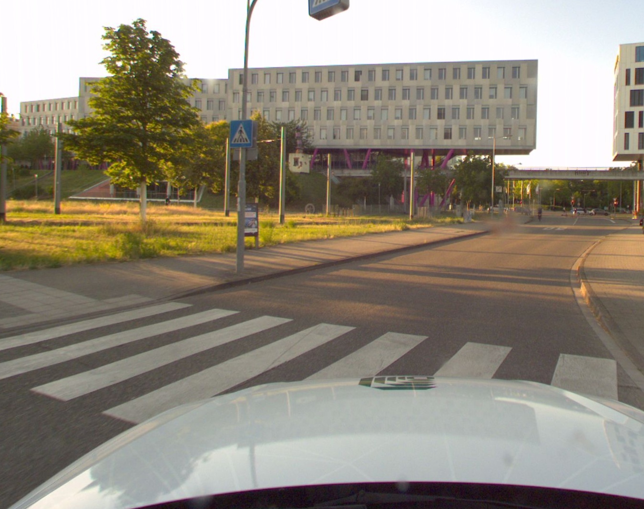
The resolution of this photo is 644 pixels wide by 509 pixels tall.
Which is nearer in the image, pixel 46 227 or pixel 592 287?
pixel 592 287

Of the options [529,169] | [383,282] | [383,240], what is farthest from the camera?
[529,169]

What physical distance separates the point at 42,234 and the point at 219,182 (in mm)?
32703

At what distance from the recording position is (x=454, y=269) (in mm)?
10851

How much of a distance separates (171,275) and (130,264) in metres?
1.80

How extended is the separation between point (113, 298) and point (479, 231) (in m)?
22.1

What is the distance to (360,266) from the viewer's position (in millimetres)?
11701

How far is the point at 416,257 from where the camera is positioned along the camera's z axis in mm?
13599

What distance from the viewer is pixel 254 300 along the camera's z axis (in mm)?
7598

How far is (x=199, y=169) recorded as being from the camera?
48.2 meters

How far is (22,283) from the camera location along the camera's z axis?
29.3 ft

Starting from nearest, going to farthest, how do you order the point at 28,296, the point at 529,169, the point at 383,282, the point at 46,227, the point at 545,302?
the point at 545,302 → the point at 28,296 → the point at 383,282 → the point at 46,227 → the point at 529,169

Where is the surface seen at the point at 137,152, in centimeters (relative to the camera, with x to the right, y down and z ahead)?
(-664, -376, 1789)

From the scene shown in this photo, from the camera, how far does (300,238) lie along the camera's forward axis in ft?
57.7

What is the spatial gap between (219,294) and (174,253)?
16.6 ft

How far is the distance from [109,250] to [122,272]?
1.96m

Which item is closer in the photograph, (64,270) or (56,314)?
(56,314)

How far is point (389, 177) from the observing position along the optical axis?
215 ft

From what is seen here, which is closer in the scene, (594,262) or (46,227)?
(594,262)

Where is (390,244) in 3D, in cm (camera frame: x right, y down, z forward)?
(253, -35, 1652)

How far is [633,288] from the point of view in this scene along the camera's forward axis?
719 centimetres

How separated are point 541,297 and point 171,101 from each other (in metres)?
15.7

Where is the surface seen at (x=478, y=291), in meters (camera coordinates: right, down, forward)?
(2.76, 0.64, 7.87)
